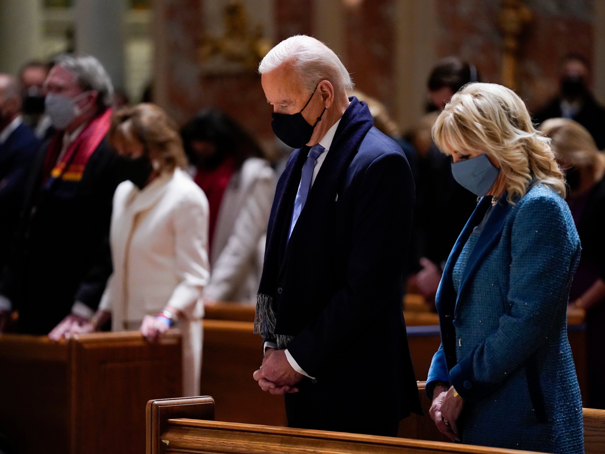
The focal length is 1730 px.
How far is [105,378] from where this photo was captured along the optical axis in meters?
7.17

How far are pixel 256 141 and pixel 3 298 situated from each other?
7930mm

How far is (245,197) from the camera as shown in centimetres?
1015

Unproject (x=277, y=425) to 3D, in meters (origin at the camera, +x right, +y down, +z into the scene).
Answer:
(-0.12, 0.95, 8.30)

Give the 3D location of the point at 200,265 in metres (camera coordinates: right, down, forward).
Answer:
(-0.45, 0.17, 7.50)

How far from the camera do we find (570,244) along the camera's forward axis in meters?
4.29

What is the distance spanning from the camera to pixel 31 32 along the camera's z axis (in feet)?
95.0

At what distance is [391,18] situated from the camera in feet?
54.5

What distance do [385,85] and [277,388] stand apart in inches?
475

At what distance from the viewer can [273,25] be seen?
17155mm

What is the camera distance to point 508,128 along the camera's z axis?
4.47 m

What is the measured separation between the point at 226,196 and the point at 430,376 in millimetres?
5428

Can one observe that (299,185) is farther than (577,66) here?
No

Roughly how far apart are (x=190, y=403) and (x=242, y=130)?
611 centimetres

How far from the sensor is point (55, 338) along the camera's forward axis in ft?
25.5

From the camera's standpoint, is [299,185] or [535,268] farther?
[299,185]

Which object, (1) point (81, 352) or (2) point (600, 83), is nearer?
(1) point (81, 352)

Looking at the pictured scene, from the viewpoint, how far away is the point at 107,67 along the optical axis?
69.6ft

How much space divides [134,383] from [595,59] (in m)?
8.51

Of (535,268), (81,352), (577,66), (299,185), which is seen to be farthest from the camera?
(577,66)

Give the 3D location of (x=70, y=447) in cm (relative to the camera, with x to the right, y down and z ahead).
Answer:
(-95, 90, 705)

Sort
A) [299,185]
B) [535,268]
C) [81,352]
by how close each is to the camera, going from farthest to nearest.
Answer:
1. [81,352]
2. [299,185]
3. [535,268]

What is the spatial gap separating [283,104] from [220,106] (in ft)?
42.0
